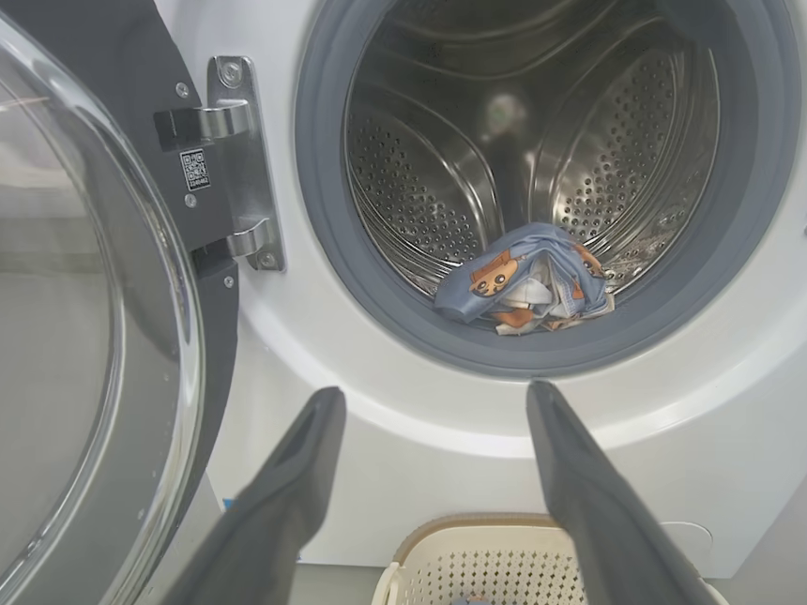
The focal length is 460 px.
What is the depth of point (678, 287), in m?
0.365
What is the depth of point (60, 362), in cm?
22.8
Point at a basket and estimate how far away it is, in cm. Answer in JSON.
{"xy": [496, 557], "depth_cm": 49.0}
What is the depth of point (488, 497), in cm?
46.4
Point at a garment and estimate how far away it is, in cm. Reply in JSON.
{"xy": [529, 285], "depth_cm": 40.4}
